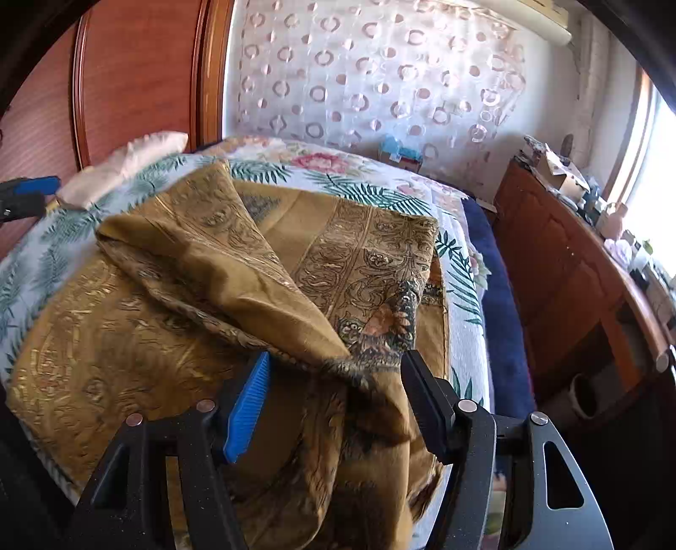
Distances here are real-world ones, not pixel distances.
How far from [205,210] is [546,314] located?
1378 mm

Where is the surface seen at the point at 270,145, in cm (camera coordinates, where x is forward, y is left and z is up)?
(115.6, 33.4, 72.7)

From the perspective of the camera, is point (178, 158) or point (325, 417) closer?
point (325, 417)

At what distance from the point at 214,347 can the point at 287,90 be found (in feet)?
6.932

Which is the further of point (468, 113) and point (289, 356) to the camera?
point (468, 113)

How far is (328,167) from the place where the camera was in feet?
3.457

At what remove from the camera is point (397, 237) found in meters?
0.242

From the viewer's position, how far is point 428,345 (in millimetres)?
176

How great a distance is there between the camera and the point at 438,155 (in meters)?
1.642

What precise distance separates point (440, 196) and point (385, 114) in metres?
0.956

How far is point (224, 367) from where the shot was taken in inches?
5.08

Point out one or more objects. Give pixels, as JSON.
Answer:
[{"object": "wooden headboard", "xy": [140, 72]}]

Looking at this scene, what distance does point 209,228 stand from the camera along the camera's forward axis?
17.4 cm

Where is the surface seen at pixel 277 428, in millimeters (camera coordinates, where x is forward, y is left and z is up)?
(112, 28, -65)

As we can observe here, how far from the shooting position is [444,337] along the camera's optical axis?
0.606 ft

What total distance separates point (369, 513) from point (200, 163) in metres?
0.447

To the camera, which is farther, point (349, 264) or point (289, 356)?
point (349, 264)

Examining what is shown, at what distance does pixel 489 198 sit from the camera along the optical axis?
5.721 ft
